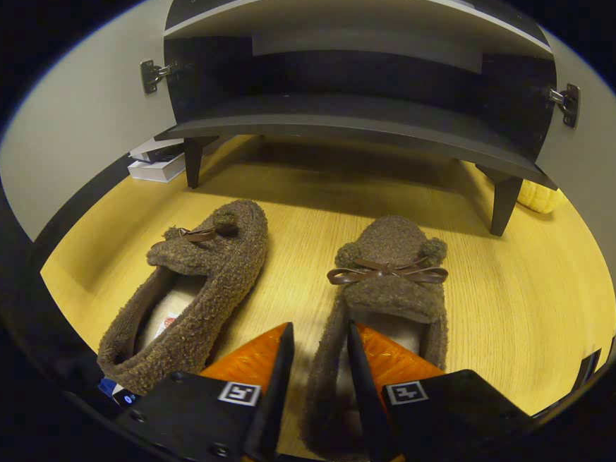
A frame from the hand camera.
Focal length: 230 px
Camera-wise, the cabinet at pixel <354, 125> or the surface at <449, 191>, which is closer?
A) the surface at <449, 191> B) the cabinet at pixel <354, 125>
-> B
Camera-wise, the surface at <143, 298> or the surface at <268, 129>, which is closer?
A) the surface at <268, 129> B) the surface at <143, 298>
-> B
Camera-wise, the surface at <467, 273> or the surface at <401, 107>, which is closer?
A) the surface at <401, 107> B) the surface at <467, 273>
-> B
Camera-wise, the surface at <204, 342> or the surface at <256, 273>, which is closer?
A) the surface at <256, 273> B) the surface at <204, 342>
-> B
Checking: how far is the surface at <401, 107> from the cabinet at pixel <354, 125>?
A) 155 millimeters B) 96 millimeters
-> A
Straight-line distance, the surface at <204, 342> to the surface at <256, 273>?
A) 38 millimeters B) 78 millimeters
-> B
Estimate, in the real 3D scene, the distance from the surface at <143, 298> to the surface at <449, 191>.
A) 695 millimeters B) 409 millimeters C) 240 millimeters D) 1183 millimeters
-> B
